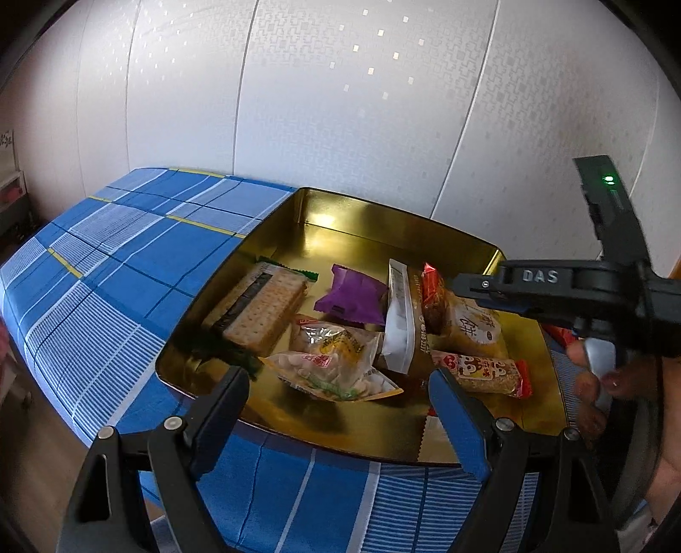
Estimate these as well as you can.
- Say how much deeper the purple packet @ <353, 296> sits than the spot at <391, 438>. A rough figure will do. Tell me briefly.
- Around 5 centimetres, I think.
- What's the camera depth reading for the spot at <410, 418>? A rough figure will do. Tell me briefly.
- 17 centimetres from the camera.
- From the camera's point of view, how much farther is the gold tin @ <383, 226> than the cracker pack @ <264, 311>? A rough figure will do. Answer in a sentence.
- My estimate is 14 centimetres.
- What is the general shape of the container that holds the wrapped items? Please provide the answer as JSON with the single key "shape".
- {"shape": "rectangular with rounded corners"}
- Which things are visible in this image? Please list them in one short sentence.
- The image shows a metallic tray of wrapped snacks, a patterned cloth, a pale wall, a black gripper and part of a person's hand.
- How much more distant from the viewpoint is the spot at <259, 121> than the long white packet @ <400, 323>? A rough figure will do. Tell me briefly.
- Just about 19 centimetres.
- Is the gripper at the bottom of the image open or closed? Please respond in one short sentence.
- The gripper is open.
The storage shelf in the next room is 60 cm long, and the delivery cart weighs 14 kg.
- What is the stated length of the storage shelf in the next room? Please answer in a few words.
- 60 cm
